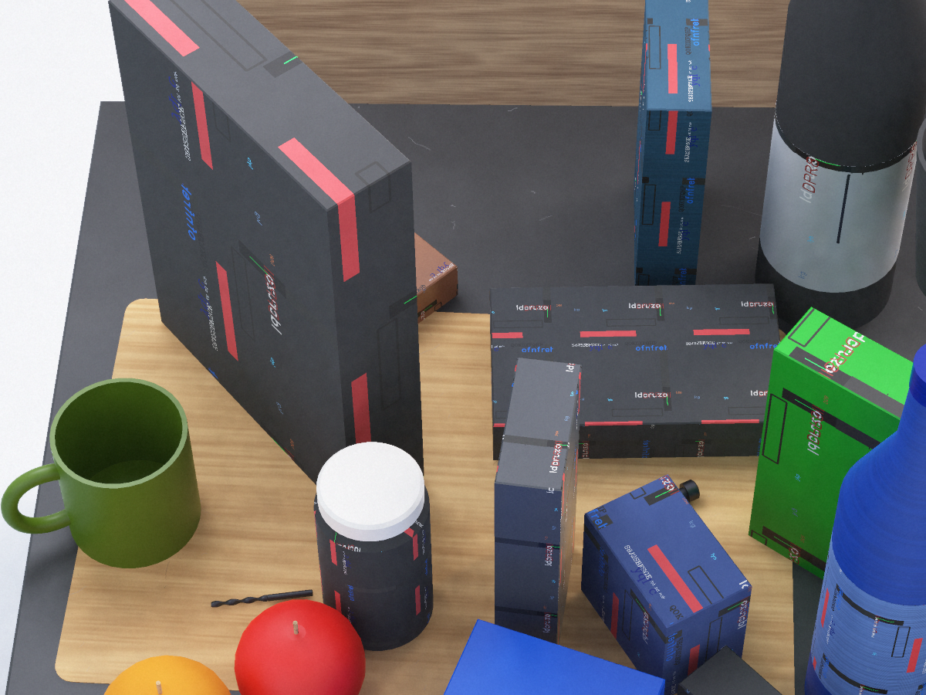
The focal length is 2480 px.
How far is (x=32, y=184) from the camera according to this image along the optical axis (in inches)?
100.37

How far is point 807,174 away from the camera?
1.48 metres

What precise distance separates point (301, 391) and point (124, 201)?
279 millimetres

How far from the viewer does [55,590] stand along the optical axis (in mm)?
1464

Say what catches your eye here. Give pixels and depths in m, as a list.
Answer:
- box [537, 498]: 1.299 m

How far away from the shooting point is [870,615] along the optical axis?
4.234 ft

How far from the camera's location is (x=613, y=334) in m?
1.53

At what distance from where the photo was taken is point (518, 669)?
4.397 ft

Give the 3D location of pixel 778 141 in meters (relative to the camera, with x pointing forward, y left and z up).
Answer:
(1.488, -0.189, 0.123)

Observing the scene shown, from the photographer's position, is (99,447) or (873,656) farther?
(99,447)

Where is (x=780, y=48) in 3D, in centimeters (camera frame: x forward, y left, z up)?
(189.7, -24.3, 22.8)

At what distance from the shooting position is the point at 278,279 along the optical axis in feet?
4.52

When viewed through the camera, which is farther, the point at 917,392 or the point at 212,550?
the point at 212,550

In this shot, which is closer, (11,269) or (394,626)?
(394,626)

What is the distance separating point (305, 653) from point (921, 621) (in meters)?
0.33

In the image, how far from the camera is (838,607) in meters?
1.31

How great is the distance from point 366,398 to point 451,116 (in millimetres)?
349

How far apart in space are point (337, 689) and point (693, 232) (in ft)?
1.26
